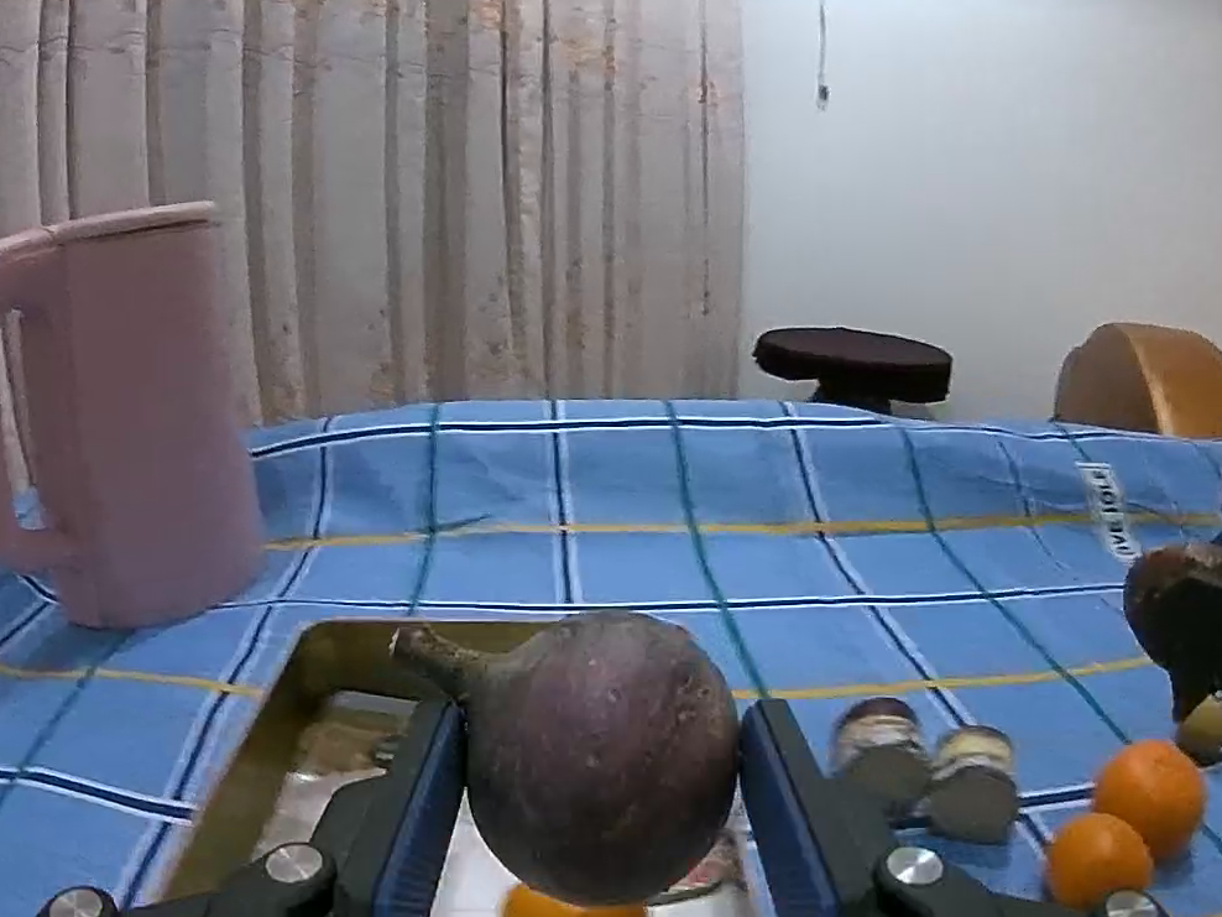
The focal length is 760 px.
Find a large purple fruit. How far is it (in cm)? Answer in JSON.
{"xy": [605, 728], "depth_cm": 10.5}
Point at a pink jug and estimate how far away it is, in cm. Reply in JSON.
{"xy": [131, 426], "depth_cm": 32.8}
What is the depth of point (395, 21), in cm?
112.8
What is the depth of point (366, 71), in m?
1.103
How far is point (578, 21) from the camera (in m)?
1.548
